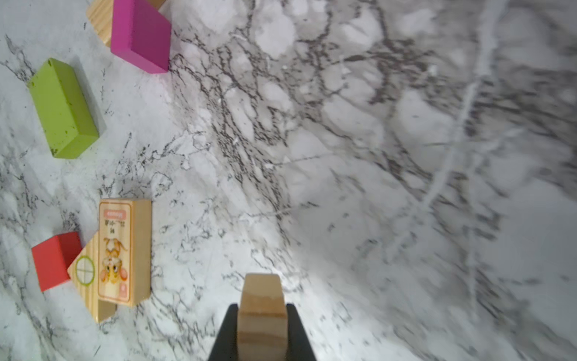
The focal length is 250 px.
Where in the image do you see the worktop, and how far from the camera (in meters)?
(379, 194), 0.124 meters

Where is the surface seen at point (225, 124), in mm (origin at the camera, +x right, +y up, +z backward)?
(-38, 31, -142)

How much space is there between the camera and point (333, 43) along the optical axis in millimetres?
129

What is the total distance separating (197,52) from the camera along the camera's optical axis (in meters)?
0.147

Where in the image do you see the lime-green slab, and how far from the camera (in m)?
(61, 110), 0.154 m

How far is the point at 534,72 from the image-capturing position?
0.111 metres

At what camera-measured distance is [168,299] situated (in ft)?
0.498

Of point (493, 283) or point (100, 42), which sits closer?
point (493, 283)

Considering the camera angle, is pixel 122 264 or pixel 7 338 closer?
pixel 122 264

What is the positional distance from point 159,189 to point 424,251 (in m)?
0.151

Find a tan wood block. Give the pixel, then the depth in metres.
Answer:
(260, 290), 0.083 metres

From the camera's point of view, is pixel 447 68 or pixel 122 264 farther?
pixel 122 264

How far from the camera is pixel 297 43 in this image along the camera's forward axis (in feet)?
0.435

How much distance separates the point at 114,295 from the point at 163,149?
90 millimetres

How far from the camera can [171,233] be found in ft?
0.496

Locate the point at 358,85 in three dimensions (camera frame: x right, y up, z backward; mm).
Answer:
(33, 44, -126)

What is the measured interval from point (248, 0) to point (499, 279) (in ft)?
0.580

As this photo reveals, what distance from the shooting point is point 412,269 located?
0.121m

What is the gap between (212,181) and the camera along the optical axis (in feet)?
0.474

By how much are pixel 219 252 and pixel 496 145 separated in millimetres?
142
